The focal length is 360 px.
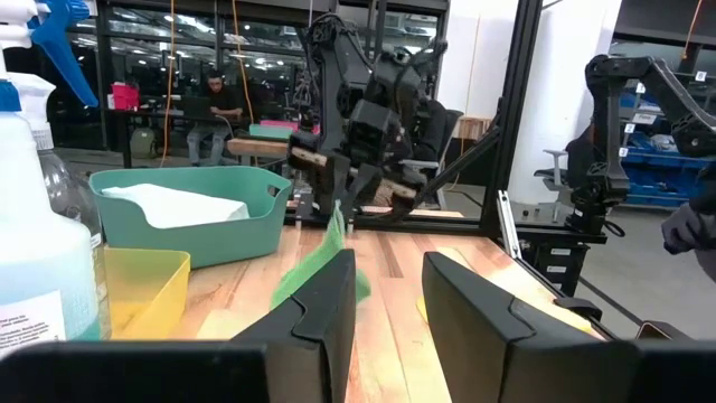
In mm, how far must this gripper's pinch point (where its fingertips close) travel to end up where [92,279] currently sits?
269

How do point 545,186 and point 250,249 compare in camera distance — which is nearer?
point 250,249

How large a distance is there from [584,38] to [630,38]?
0.861m

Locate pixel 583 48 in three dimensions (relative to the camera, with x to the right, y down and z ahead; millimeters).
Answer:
(2446, -1720, 3932)

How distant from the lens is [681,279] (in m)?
3.287

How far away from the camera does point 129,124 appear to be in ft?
14.619

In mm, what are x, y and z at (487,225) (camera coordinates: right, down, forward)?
(297, 46, 847)

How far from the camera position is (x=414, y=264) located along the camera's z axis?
671 mm

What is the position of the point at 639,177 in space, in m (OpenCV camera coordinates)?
(3.865, -0.394, 4.968)

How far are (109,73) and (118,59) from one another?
0.201 meters

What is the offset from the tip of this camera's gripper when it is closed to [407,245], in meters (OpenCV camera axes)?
(0.090, 0.065, 0.655)

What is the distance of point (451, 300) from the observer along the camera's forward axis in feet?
0.268

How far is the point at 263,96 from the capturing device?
4.280 m

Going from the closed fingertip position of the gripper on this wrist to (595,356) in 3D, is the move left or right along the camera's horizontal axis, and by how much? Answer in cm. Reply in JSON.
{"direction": "right", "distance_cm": 1.6}

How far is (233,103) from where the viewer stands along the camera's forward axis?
4186 millimetres

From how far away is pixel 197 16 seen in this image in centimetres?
411.8

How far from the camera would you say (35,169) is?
24.0 centimetres

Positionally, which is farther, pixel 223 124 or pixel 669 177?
pixel 669 177

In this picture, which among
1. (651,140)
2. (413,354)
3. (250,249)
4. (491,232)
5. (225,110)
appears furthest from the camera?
(651,140)

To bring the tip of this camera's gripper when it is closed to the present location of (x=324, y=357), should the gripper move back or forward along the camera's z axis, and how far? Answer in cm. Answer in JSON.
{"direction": "back", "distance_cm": 4.9}

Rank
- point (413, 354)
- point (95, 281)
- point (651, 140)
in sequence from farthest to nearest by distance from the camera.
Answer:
point (651, 140) → point (413, 354) → point (95, 281)

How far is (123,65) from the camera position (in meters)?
4.273

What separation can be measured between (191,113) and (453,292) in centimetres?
465.6

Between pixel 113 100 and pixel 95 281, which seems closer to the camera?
pixel 95 281

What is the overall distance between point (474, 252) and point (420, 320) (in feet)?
1.042

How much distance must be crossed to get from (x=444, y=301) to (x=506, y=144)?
77.8cm

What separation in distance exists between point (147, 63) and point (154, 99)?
41.2 centimetres
